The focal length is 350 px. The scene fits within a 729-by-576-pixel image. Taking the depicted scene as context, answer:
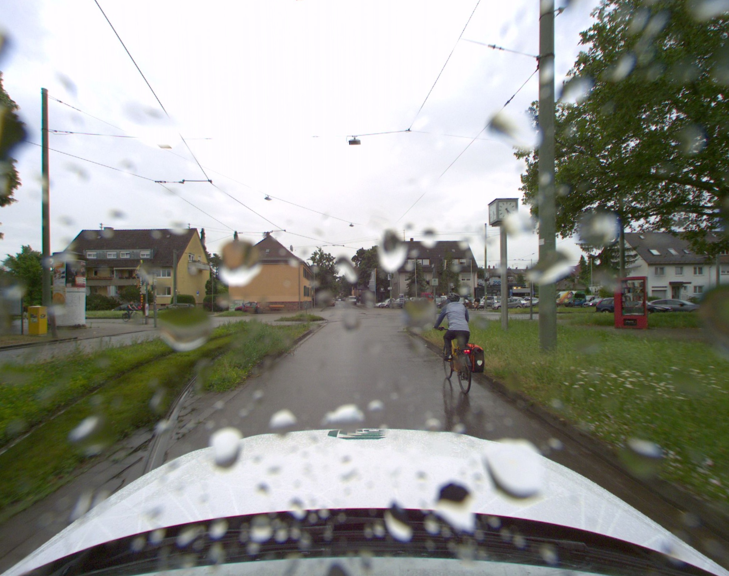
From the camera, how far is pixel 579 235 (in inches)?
882

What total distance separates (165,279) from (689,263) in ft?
257

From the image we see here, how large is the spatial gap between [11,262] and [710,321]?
6786cm

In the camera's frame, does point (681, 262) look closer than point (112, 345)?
No

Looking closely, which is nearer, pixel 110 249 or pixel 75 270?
pixel 75 270

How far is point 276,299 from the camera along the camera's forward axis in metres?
47.8

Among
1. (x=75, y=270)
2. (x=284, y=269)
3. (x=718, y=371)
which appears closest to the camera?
(x=718, y=371)

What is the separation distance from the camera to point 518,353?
274 inches

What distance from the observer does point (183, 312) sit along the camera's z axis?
117 ft

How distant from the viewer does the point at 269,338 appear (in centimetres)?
834

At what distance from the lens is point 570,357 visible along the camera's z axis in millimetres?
5858

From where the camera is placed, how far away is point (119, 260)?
50.6 m

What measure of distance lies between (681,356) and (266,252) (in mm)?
47804

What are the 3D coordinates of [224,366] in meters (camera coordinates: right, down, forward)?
(-2.96, 1.62, 7.10)

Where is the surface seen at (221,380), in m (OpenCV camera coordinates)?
(-2.52, 1.59, 5.89)

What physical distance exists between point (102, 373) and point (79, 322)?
613 inches

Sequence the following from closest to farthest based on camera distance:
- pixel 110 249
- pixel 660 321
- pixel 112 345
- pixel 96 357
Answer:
pixel 96 357
pixel 112 345
pixel 660 321
pixel 110 249

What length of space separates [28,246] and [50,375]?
57.6m

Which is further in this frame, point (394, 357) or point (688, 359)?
point (394, 357)

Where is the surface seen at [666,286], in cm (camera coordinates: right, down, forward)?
(4488, -15, 5370)

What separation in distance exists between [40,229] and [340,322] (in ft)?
53.1

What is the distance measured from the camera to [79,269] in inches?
718

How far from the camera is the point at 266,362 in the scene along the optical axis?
7942mm
